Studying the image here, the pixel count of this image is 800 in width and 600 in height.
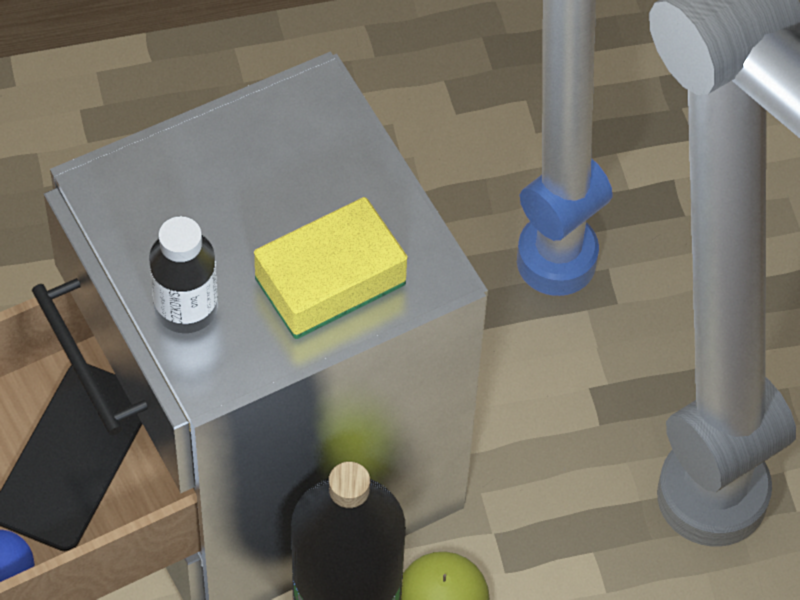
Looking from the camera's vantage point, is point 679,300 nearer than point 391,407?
No

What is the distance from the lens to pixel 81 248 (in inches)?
80.74

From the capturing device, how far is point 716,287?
2064 millimetres

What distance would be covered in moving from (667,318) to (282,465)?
1.631ft

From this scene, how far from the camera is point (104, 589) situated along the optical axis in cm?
214.1

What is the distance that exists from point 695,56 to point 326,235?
31.7cm

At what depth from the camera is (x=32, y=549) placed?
2.167 meters

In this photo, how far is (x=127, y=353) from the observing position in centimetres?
202.6

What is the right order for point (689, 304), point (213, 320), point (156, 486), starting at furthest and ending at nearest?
point (689, 304), point (156, 486), point (213, 320)

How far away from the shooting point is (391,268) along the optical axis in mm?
1995

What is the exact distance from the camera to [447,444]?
7.257 feet

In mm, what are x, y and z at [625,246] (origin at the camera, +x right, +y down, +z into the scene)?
(207, -49, 2478)

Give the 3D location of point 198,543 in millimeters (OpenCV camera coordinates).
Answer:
(-161, 195, 2160)

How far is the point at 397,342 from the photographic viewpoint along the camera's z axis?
201.6cm

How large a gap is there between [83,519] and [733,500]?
553 millimetres

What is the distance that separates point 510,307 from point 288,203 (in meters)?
0.428

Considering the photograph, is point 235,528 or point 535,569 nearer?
point 235,528
